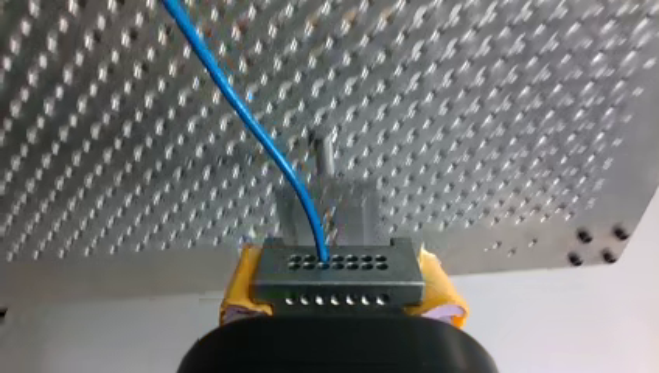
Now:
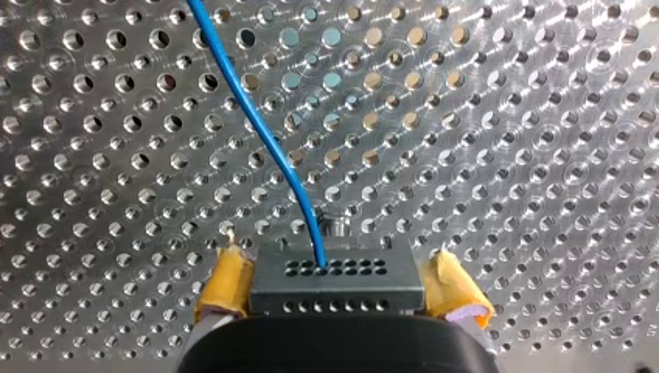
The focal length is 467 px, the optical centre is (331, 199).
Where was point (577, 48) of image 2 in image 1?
out of view
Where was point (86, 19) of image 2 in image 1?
out of view
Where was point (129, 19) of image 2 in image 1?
out of view
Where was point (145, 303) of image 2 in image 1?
[147, 211]
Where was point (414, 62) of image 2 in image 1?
out of view
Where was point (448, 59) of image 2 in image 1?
out of view
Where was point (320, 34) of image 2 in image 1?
out of view
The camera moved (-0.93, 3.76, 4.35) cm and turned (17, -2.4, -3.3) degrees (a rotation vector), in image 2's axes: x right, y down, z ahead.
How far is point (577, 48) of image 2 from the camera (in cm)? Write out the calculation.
Match in image 1: out of view, so can't triangulate
Depth ~ 22.5 cm
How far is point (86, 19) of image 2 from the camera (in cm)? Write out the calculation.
Match in image 1: out of view, so can't triangulate
Depth ~ 21.6 cm
